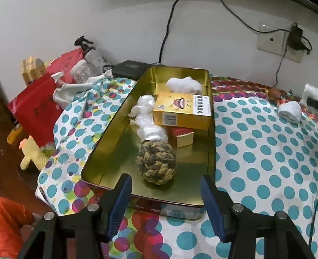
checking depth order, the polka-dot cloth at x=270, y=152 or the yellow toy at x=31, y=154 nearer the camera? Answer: The polka-dot cloth
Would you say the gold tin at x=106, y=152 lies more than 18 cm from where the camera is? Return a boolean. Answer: True
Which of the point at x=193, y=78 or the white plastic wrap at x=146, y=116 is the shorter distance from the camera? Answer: The white plastic wrap at x=146, y=116
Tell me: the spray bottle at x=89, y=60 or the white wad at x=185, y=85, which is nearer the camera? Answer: The white wad
